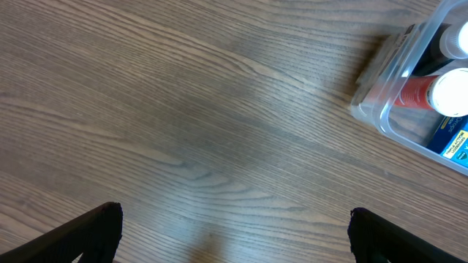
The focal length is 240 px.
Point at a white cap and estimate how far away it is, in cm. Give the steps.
Pixel: (454, 39)
Edges: (453, 25), (453, 58)
Apparent size = 58 − 25 = 33 px
Physical size ≈ 2.7 cm
Depth = focal length × physical size / apparent size = 240 × 2.7 / 33 = 19.6 cm
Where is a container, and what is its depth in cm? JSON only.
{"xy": [408, 124], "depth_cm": 30.8}
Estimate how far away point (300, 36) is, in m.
0.296
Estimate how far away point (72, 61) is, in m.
0.317
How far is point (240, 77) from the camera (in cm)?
30.9
